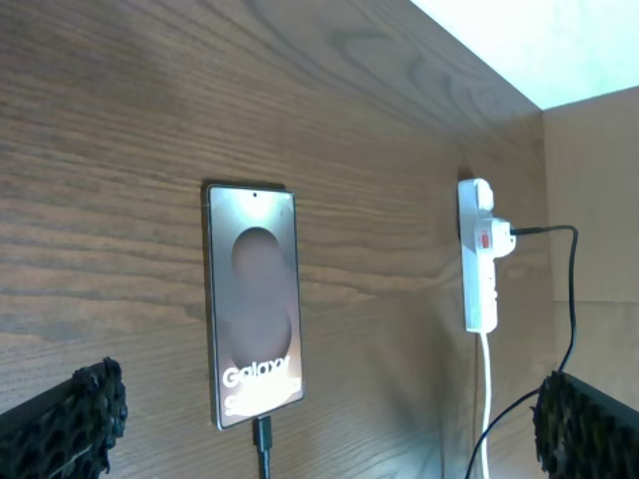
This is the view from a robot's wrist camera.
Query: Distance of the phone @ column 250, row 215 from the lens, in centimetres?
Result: 30.9
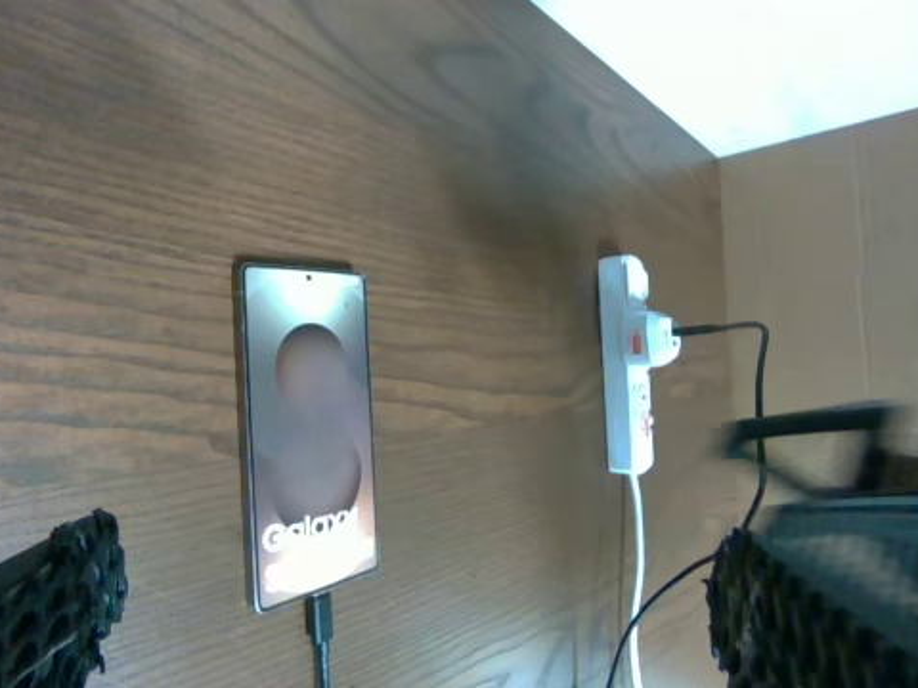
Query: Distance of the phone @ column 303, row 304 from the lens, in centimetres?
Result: 30.9
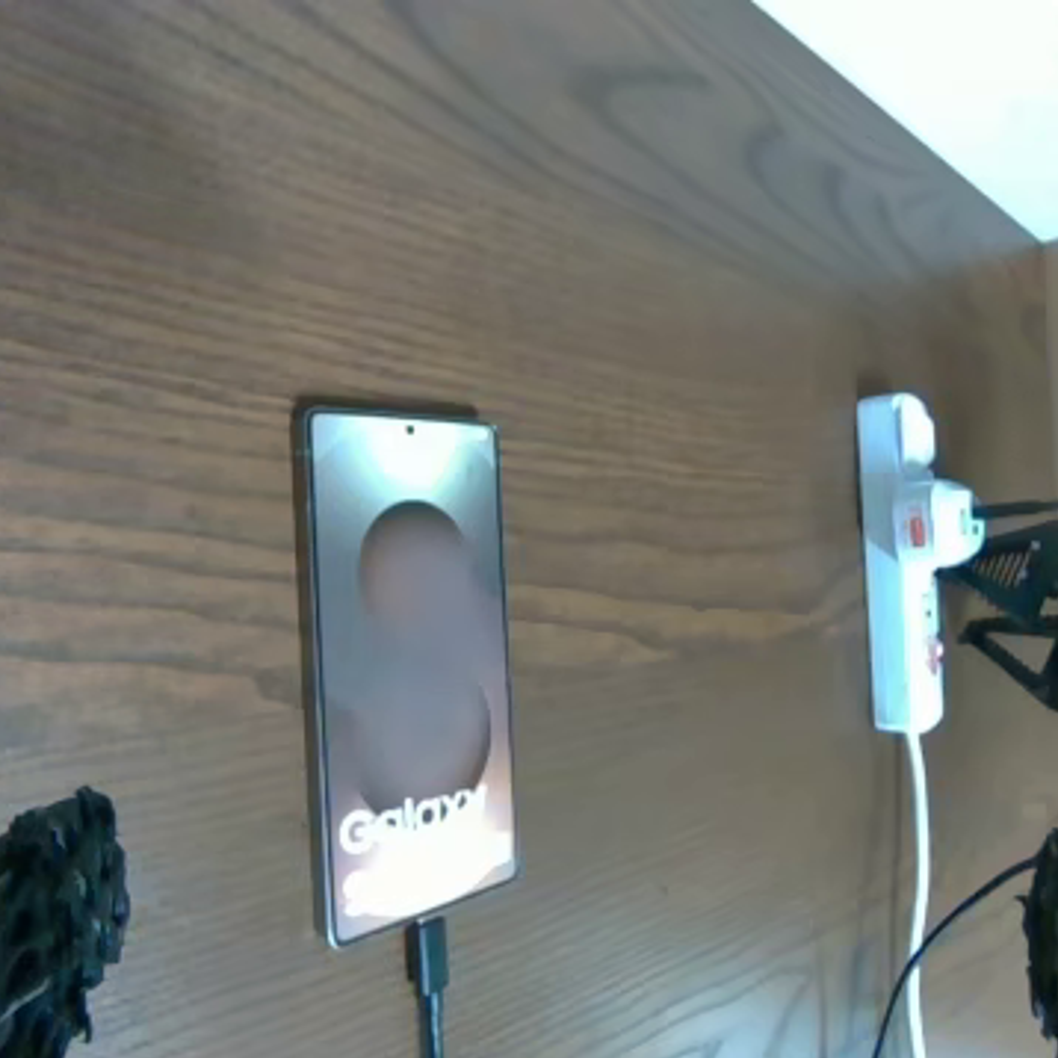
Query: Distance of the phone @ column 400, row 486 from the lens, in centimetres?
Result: 30.9
